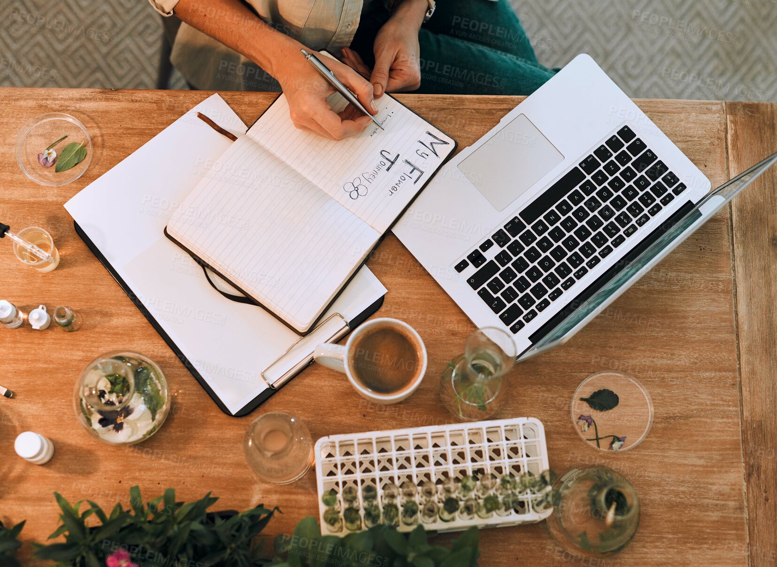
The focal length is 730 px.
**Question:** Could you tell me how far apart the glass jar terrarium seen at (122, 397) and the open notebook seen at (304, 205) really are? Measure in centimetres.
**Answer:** 29.3 centimeters

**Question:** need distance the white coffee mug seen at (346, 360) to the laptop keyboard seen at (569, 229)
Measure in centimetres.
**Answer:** 31.1 centimeters

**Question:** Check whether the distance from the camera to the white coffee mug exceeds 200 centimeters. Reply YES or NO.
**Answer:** NO

